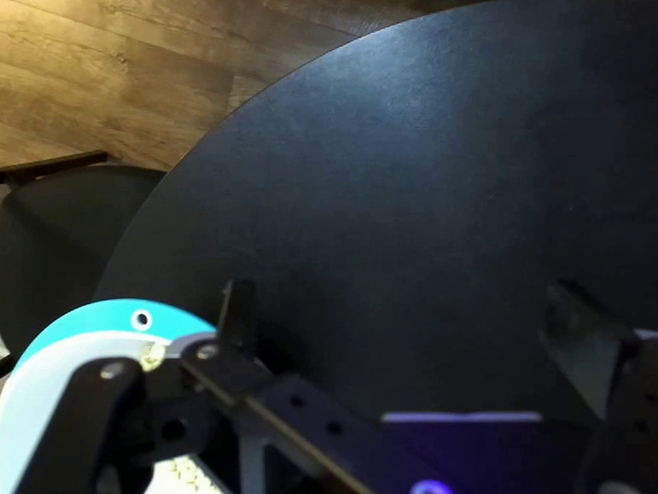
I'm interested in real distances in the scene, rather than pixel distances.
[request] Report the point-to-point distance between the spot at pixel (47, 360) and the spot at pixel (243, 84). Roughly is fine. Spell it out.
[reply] One hundred seven centimetres
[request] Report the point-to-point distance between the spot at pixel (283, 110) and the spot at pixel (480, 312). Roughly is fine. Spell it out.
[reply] Twenty-seven centimetres
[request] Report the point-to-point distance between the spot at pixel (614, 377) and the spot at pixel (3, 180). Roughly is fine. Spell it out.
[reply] One hundred eight centimetres
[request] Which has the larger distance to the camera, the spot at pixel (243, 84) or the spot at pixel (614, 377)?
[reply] The spot at pixel (243, 84)
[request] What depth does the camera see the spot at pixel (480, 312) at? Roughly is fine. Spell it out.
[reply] Fifty-two centimetres
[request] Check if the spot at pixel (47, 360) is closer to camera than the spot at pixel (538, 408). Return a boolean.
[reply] True
